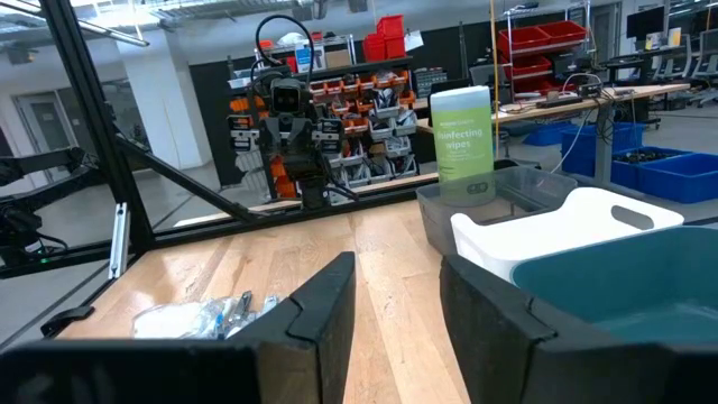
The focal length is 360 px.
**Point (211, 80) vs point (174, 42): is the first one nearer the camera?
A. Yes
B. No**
A

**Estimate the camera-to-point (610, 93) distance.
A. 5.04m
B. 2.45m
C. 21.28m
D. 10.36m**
B

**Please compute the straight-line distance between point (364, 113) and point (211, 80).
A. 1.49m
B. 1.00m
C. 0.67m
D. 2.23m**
D

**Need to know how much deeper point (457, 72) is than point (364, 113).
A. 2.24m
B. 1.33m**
A

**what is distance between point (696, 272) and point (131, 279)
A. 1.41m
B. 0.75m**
B

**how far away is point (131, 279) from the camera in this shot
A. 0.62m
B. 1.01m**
A

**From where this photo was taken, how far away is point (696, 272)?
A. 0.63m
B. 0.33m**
B

